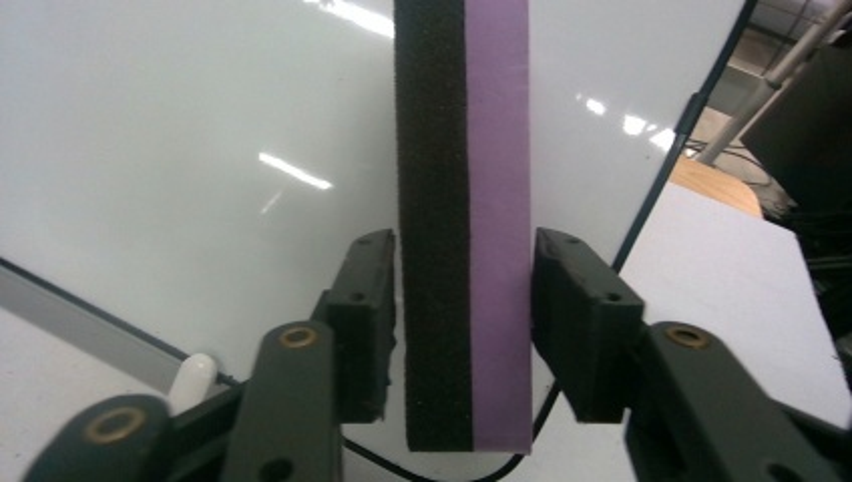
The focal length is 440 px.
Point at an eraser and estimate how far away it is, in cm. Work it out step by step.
Position in the image: (463, 201)
Opposite edges: (401, 227), (531, 225)
Apparent size = √((531 - 401)² + (227 - 225)²) = 130 px
Real size ≈ 2.6 cm
Depth = focal length · real size / apparent size = 440 · 2.6 / 130 = 8.8 cm
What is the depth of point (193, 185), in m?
0.151
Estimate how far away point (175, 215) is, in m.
0.153
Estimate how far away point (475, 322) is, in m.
0.088
